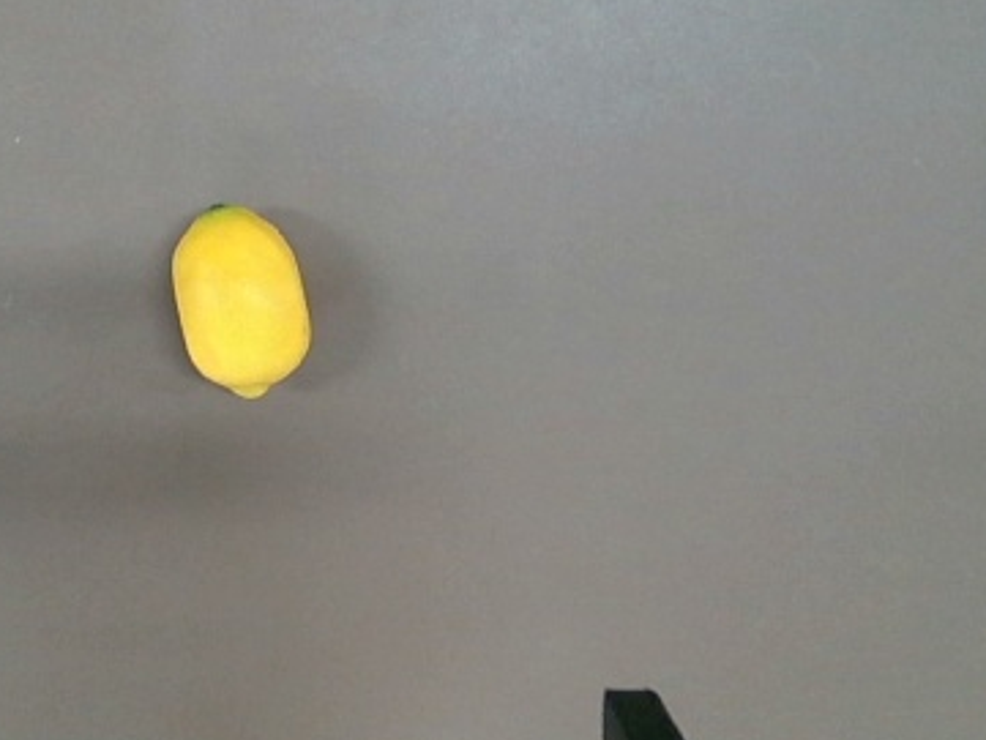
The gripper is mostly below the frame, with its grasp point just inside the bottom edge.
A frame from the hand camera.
Is the gripper lined up with the lemon to within 4 centimeters?
Nope

I'd like the distance from the camera to the lemon.
About 47.6 centimeters

